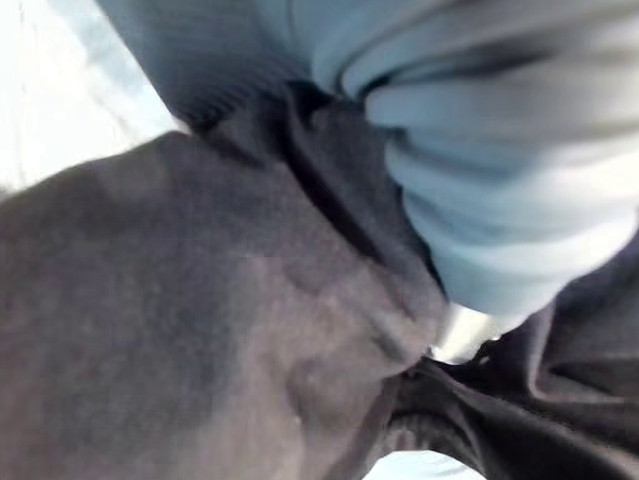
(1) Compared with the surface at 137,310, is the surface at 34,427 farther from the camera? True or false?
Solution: False.
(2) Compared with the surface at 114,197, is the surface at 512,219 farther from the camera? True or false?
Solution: False.
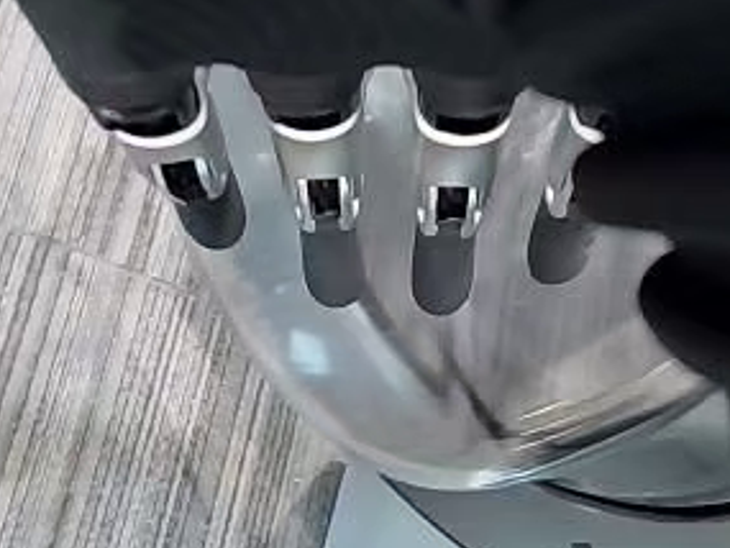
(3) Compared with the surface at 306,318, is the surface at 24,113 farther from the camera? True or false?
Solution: True.
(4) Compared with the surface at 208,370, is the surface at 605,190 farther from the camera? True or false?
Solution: False.
